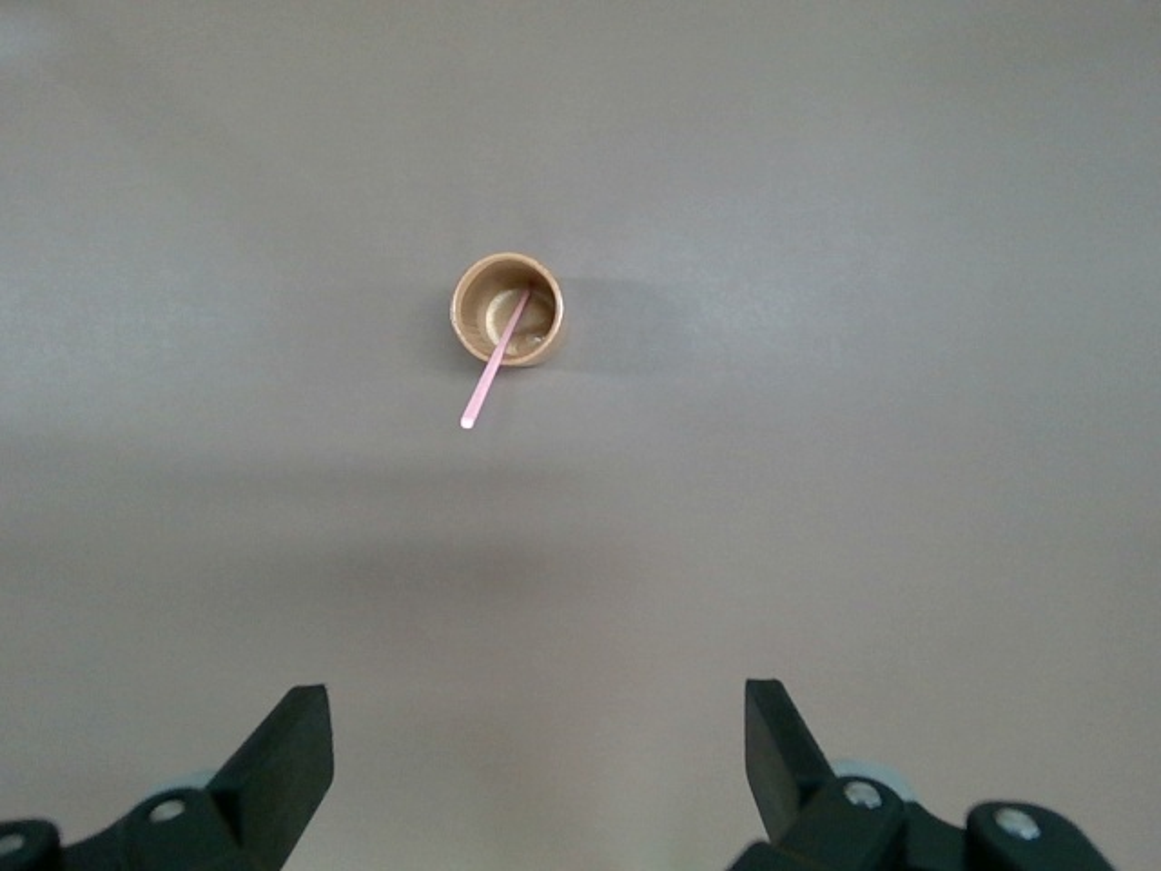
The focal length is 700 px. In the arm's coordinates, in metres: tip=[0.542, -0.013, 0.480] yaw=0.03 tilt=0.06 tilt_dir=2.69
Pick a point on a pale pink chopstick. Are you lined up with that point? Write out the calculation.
Pale pink chopstick: pixel (474, 412)
Spot straight below the gripper: (595, 456)
Error right in the image ~ -0.080 m
Error up in the image ~ 0.049 m
Image right, in the arm's axes = (cos(yaw), sin(yaw)) = (cos(0.03), sin(0.03)) = (1.000, 0.030)
Image up, in the arm's axes = (-sin(yaw), cos(yaw)) = (-0.030, 1.000)
Move = error right * image right + error up * image up = -0.080 * (1.000, 0.030) + 0.049 * (-0.030, 1.000) = (-0.081, 0.047) m
Goal = tip + move = (0.542, -0.013) + (-0.081, 0.047) = (0.461, 0.034) m
Distance to move = sqrt((-0.081)**2 + 0.047**2) = 0.094 m
Lined up (within 0.02 m)? 0.094 >= 0.02, so no
